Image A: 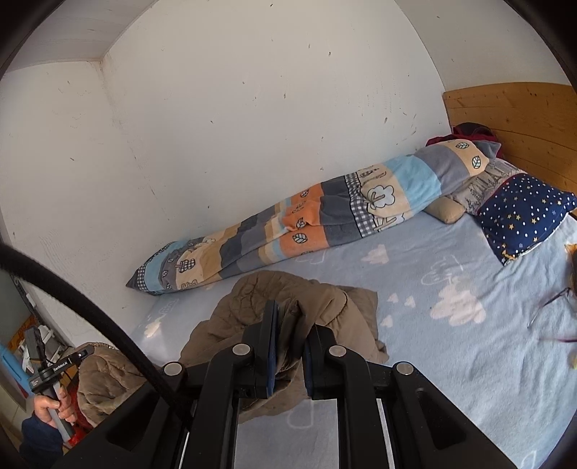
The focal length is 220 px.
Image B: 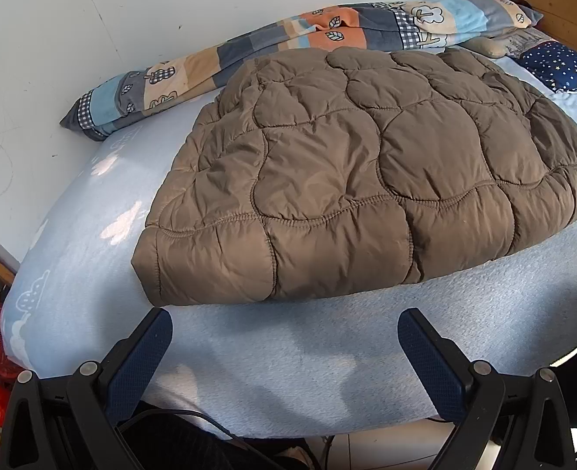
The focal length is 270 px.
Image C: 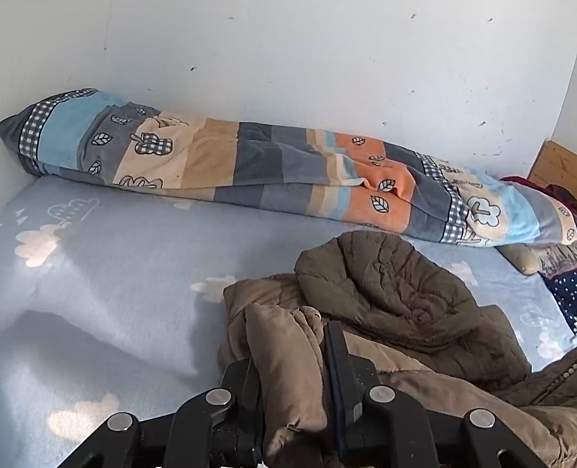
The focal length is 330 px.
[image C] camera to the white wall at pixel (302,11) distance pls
91.4 cm
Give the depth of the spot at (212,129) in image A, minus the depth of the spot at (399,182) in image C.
27.6 cm
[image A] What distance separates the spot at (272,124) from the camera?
102.0 cm
